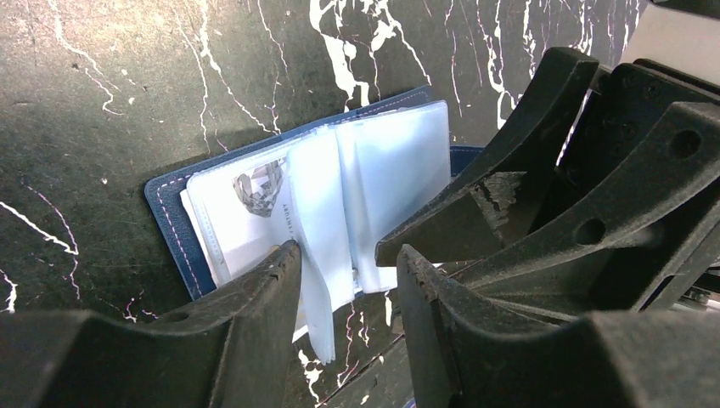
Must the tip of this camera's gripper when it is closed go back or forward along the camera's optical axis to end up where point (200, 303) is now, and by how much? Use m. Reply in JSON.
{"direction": "back", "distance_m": 0.063}

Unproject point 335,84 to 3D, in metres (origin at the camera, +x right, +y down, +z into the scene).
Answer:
(-0.009, -0.060, 0.179)

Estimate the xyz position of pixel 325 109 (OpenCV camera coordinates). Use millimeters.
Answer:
(-13, -48, 178)

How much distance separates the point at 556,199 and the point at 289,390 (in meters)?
0.167

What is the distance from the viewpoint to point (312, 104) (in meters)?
0.172

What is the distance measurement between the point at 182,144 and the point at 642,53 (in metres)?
0.181

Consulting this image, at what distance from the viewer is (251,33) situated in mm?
148

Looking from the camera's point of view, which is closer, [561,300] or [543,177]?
[561,300]

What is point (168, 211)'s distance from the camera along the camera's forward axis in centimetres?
13.6

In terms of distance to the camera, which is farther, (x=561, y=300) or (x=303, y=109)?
(x=303, y=109)

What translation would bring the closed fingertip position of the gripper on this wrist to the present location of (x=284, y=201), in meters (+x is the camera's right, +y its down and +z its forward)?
(-0.028, -0.021, 0.011)

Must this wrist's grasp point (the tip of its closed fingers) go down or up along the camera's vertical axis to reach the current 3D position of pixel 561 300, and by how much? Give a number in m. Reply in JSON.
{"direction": "down", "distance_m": 0.018}

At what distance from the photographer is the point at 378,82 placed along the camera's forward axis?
195 mm

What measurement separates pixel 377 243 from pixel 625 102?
0.112m

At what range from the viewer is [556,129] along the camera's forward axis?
149mm

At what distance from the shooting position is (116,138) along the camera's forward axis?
0.413 feet

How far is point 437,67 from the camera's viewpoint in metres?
0.223

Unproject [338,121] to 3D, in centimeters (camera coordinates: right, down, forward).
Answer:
(-0.7, -4.2, 18.0)

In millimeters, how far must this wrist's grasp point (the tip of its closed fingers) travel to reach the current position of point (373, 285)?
54

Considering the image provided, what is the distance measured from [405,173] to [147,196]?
11.6 centimetres

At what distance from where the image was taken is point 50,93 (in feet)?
0.370

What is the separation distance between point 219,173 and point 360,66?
0.303ft

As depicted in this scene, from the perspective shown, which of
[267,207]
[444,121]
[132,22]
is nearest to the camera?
[132,22]

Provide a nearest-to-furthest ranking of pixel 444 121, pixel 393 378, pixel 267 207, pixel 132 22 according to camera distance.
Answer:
pixel 132 22 < pixel 267 207 < pixel 444 121 < pixel 393 378

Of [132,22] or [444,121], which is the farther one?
[444,121]

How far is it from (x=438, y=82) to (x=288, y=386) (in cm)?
19.7

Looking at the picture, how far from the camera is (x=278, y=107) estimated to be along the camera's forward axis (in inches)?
6.38
